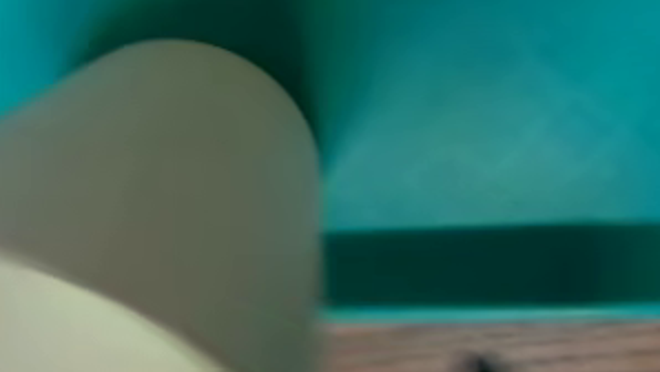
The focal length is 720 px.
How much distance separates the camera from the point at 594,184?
15.3 cm

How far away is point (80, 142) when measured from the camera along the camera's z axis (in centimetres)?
9.4

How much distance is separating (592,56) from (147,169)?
9.0cm

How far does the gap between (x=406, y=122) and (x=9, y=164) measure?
0.283 ft

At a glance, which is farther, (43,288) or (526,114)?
(526,114)

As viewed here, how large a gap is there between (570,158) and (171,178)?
0.09 m

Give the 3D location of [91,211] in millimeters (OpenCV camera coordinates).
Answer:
(-26, 3, 82)

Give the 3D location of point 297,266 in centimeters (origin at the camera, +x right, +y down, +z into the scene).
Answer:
(-0.5, 1.2, 10.7)

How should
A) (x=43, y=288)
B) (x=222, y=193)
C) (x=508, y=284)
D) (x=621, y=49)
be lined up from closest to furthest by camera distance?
(x=43, y=288), (x=222, y=193), (x=621, y=49), (x=508, y=284)

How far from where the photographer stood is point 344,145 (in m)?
0.16

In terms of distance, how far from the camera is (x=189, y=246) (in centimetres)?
8.6

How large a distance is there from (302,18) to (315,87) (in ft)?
0.05

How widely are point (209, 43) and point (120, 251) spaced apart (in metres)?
0.08

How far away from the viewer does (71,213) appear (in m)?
0.08

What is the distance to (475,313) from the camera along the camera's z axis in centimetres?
16.1

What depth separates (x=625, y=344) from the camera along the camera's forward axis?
0.584 feet

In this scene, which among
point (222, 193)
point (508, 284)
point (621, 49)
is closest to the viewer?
point (222, 193)

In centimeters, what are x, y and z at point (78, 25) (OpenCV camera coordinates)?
(-5.4, -3.5, 15.4)

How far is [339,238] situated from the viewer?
0.17 meters

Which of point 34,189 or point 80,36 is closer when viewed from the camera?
point 34,189

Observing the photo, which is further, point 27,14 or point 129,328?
point 27,14

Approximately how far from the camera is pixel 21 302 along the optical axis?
0.07m

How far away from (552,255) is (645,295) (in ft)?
0.07
